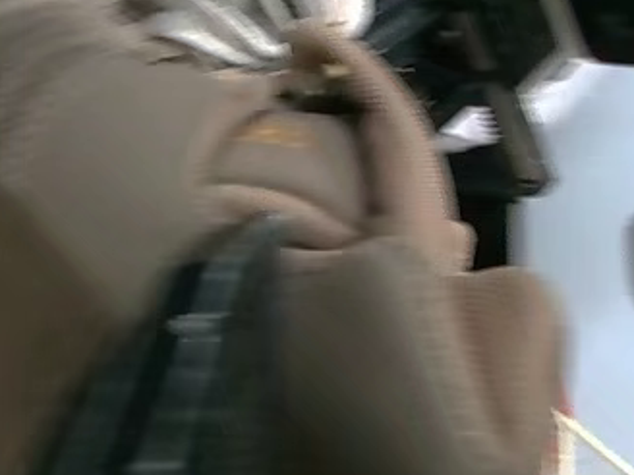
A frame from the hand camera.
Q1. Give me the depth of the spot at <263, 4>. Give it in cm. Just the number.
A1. 17.9

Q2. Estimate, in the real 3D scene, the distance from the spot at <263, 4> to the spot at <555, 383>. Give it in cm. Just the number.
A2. 11.9

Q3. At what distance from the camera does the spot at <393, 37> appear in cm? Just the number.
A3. 23.6

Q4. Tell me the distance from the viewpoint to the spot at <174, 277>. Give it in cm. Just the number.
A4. 8.6

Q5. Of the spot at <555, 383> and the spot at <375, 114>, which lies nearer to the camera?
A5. spot at <555, 383>

